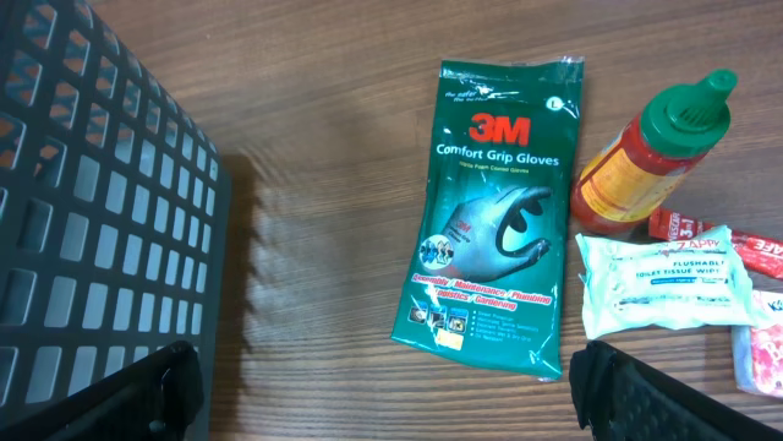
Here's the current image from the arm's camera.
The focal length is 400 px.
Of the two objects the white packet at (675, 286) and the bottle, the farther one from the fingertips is the white packet.
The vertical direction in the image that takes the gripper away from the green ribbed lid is down.
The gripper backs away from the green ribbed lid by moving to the left.
